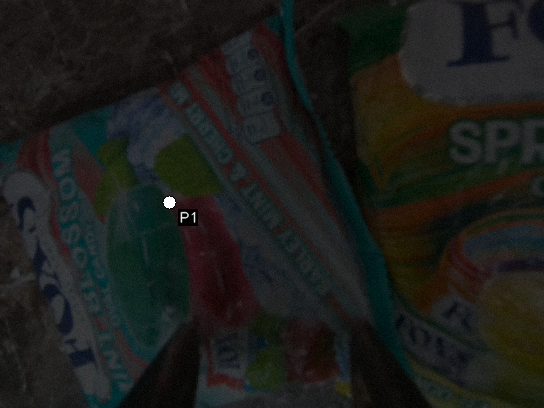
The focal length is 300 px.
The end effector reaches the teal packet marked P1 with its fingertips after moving 33 mm left, 32 mm up and 24 mm forward.
